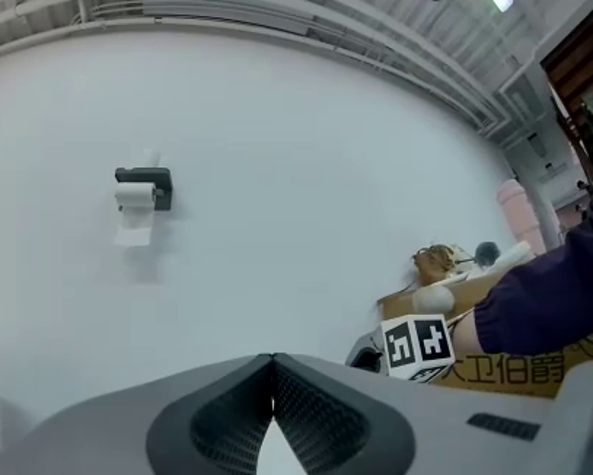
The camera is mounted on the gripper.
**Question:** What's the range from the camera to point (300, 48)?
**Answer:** 149.4 cm

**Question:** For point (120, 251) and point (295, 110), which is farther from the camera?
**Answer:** Point (295, 110)

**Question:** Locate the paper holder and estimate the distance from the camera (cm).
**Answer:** (142, 191), 51.3 cm

